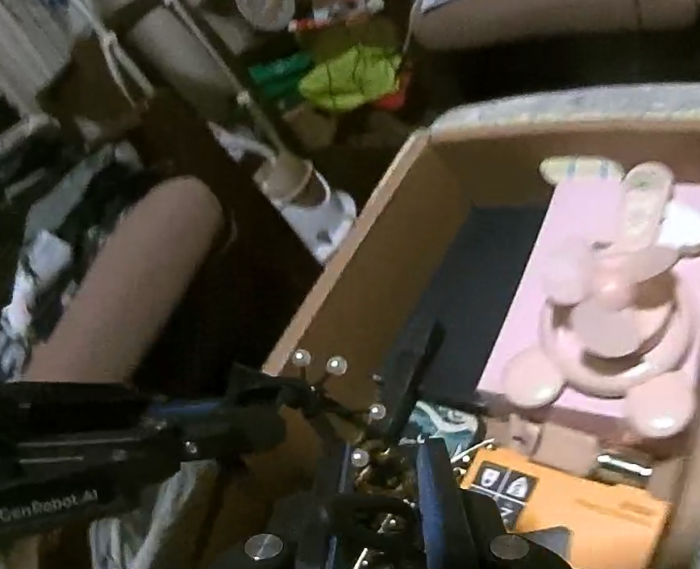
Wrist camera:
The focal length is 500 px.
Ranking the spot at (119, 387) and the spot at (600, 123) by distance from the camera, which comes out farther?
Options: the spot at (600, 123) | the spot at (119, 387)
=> the spot at (600, 123)
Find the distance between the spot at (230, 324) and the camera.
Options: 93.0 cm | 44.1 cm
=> 93.0 cm
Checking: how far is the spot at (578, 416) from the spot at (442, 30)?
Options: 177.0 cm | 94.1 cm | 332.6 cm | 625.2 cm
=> 94.1 cm
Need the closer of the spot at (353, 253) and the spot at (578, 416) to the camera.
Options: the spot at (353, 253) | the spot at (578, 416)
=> the spot at (578, 416)
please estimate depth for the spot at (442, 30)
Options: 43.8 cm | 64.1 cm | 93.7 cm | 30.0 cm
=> 93.7 cm
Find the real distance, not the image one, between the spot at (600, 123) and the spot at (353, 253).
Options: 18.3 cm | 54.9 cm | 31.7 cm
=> 18.3 cm
